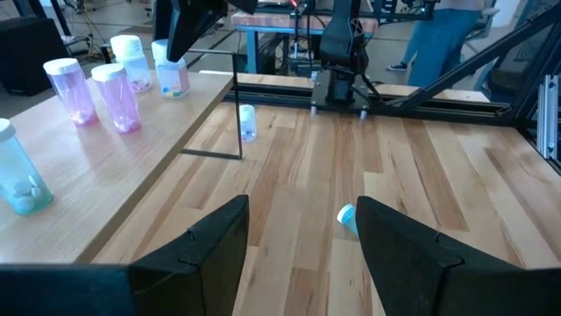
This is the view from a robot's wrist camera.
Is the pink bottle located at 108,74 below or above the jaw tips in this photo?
Above
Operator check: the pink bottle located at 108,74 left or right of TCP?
Left
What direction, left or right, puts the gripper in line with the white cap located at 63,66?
Left
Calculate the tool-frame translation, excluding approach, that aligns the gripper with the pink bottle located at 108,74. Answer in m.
Left by 0.161 metres and up by 0.042 metres
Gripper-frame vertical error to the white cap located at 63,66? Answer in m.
Up by 0.048 metres
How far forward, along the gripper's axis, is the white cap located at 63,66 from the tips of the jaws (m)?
0.175 metres
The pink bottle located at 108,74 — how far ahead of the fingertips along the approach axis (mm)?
157 millimetres
